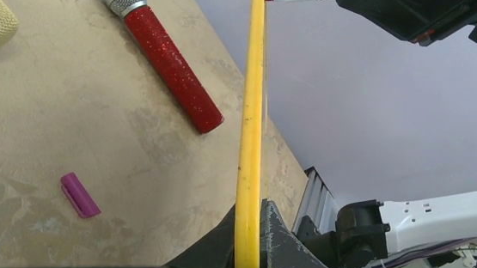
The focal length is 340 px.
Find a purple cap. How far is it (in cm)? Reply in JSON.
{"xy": [80, 195], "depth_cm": 27.8}
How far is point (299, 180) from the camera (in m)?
0.73
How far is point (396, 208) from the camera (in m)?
0.50
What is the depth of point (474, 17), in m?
0.26
